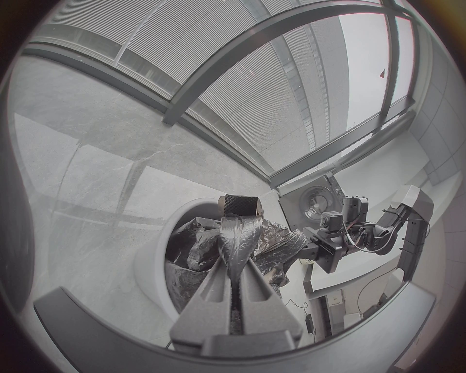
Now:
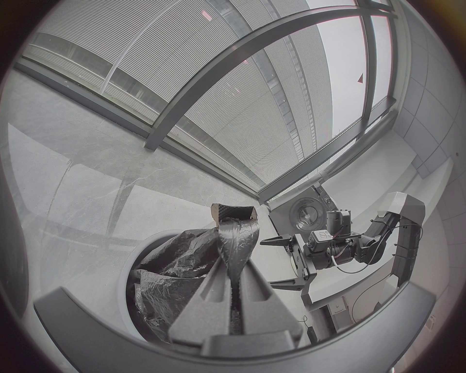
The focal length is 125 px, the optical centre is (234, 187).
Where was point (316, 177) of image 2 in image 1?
[329, 167]
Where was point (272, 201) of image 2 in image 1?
[283, 187]
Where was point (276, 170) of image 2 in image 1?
[289, 156]
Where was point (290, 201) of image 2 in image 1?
[300, 189]
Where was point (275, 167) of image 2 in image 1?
[288, 153]
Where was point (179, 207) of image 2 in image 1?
[196, 183]
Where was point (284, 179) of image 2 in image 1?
[295, 166]
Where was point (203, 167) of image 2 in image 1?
[218, 147]
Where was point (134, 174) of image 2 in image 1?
[153, 148]
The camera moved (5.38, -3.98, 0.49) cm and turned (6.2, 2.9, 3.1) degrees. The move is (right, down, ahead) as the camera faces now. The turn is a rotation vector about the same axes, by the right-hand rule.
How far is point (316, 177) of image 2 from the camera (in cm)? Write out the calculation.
Match in image 1: (329, 167)
Lens distortion: too large to triangulate
Depth by eye ≈ 156.3 cm
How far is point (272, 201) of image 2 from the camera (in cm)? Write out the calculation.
Match in image 1: (283, 187)
Lens distortion: small
With the camera's turn undone = (283, 187) rotated by (-6.2, -2.9, -3.1) degrees = (276, 198)
Parallax in x = 276 - 272 = 4 px, too small to triangulate
Depth by eye ≈ 179.8 cm
